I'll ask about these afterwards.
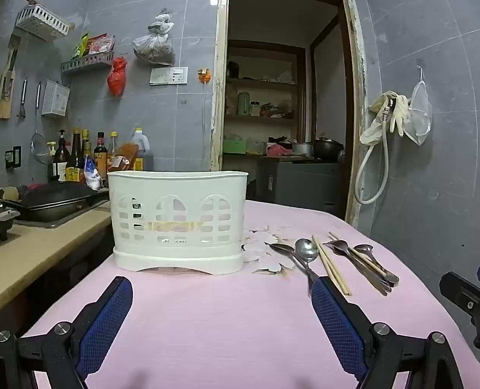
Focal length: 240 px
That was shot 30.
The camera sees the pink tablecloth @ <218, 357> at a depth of 150 mm.
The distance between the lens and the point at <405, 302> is 221 mm.
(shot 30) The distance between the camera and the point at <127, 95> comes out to 929 mm.
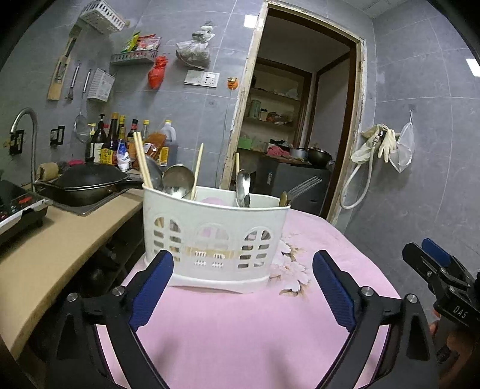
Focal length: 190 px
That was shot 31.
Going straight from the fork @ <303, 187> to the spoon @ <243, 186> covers 81 mm.
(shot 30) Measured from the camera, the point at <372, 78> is 982 mm away.
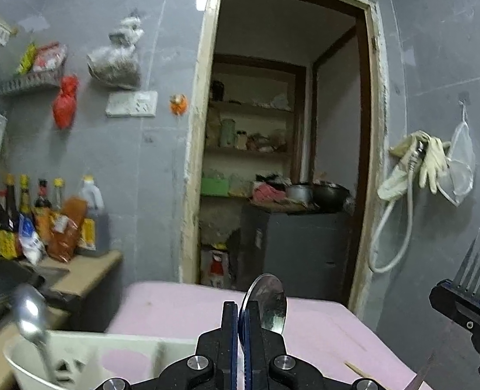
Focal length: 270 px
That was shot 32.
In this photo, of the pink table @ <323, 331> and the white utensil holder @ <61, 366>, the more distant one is the pink table.
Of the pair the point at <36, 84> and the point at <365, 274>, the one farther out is the point at <365, 274>.
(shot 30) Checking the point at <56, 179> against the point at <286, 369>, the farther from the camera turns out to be the point at <56, 179>.
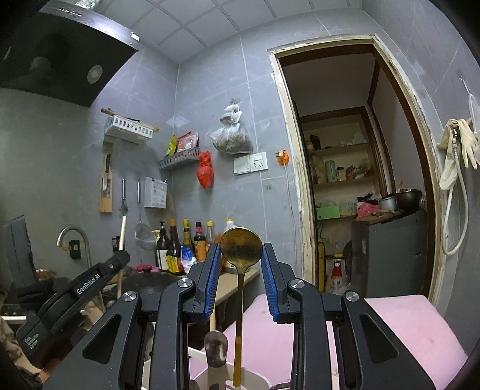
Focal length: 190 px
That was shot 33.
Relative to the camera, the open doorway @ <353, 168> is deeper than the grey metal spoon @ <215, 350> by 1629 mm.
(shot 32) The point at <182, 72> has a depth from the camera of 847 mm.
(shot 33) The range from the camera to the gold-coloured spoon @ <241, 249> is 115 mm.
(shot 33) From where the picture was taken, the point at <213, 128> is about 995 mm away.
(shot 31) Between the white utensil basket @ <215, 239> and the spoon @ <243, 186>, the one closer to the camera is the white utensil basket.
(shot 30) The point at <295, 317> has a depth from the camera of 209 mm.
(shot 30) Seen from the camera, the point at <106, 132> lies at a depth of 947 mm.
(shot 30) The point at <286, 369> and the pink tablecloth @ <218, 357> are 55 mm apart.
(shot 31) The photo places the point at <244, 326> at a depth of 177 mm.
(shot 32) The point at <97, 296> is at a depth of 825 mm.
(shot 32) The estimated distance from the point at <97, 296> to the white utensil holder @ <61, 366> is 790 mm.
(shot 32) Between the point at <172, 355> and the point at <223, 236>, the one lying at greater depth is the point at <223, 236>.
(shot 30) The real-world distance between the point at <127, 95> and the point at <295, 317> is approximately 1090 mm.
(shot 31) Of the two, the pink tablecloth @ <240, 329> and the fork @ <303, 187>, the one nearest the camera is the pink tablecloth.
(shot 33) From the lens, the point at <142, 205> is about 897 mm away.
